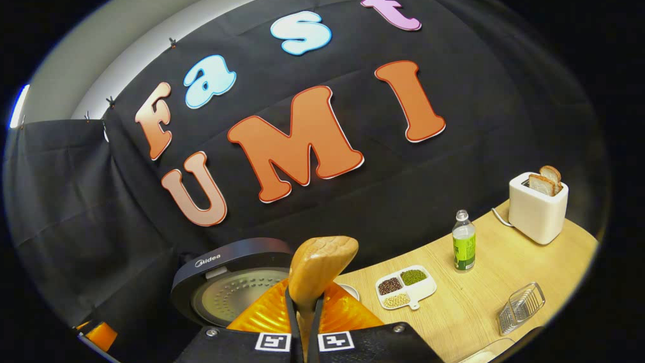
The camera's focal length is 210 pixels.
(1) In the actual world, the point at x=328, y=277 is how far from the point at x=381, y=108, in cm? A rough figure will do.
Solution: Approx. 60 centimetres
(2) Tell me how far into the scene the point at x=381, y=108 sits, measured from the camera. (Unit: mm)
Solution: Approx. 578 millimetres
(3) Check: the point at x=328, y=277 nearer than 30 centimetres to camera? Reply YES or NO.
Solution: YES
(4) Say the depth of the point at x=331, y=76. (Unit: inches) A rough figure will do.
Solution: Approx. 22 inches
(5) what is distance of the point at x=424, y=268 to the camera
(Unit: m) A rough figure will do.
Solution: Approx. 0.51 metres
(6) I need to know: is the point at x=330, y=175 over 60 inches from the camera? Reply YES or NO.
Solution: NO
